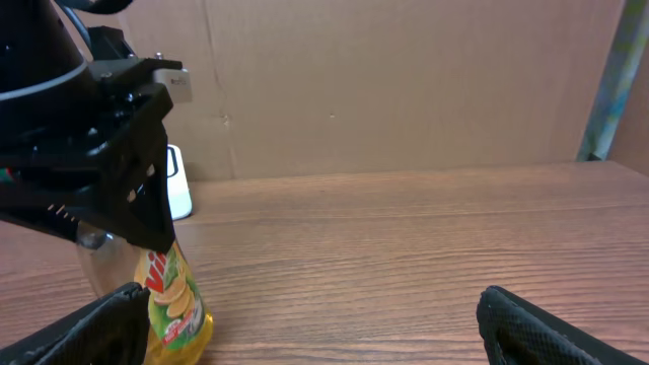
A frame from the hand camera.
Pixel (x=274, y=307) and pixel (x=611, y=108): which one is nearer to the camera?

pixel (x=274, y=307)

When you look at this photo, can you tell me which of the two, pixel (x=206, y=287) or pixel (x=360, y=42), is positioned farther away from the camera that took it?

pixel (x=360, y=42)

Determine whether pixel (x=75, y=346) is positioned farther from the camera than pixel (x=373, y=324).

no

Quick one: depth of pixel (x=141, y=348)?

around 9.2cm

Estimate the real-world distance between pixel (x=75, y=346) and pixel (x=611, y=108).

around 79.8cm

Give an estimate of the distance between pixel (x=206, y=287) and pixel (x=141, y=348).

around 30.1cm

What is the true 3D distance from pixel (x=373, y=324) to pixel (x=360, y=42)?

around 43.4cm

